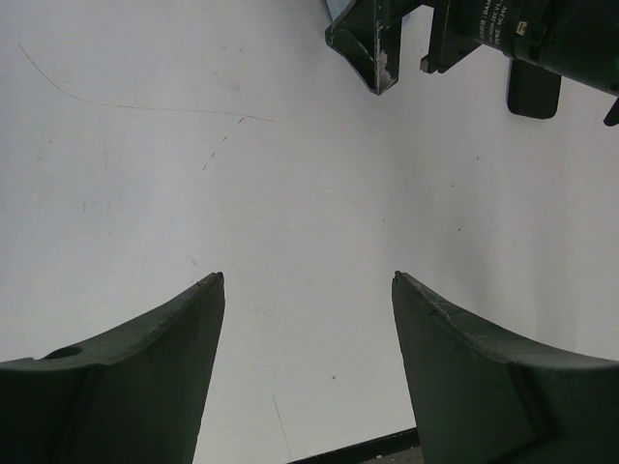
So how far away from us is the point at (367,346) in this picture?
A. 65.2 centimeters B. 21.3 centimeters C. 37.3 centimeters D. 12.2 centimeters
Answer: C
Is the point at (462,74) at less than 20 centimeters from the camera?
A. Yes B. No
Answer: B
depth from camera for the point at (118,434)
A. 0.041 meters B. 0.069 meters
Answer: B
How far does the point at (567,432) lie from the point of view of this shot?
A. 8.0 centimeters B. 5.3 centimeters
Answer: B
